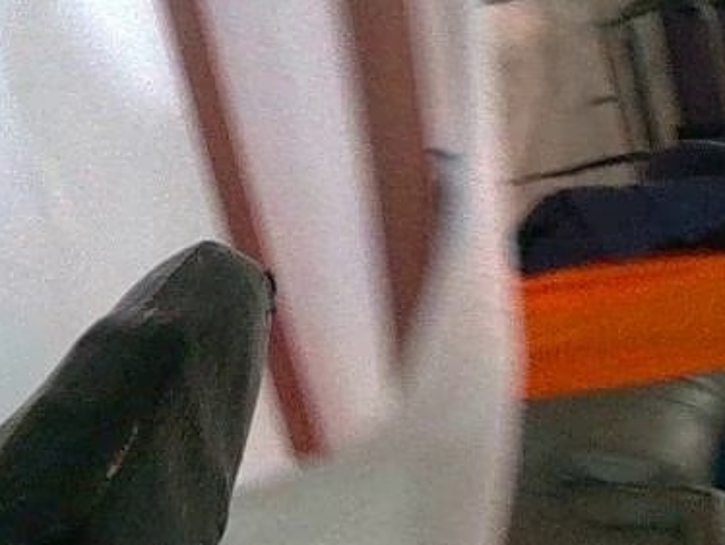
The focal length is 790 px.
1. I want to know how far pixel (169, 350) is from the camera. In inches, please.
Approximately 2.9in
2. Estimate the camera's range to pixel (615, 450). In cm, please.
Approximately 92.1cm
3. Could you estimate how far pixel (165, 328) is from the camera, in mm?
Approximately 76mm
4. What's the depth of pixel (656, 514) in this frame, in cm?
Approximately 83.8cm
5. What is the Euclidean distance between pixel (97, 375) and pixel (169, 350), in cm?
Approximately 0.6cm
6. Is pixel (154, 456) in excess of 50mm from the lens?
Yes
